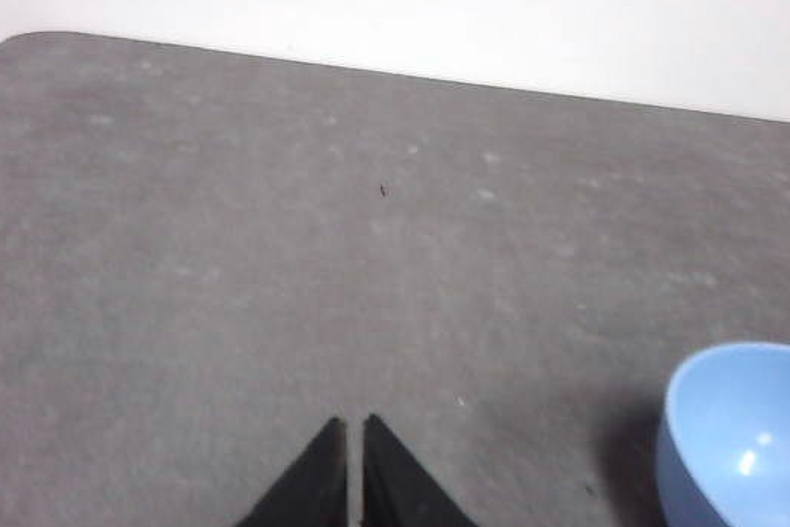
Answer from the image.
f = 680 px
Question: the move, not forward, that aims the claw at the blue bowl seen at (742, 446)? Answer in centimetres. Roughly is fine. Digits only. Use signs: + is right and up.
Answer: [16, -9]

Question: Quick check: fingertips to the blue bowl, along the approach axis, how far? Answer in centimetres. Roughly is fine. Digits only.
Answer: 13

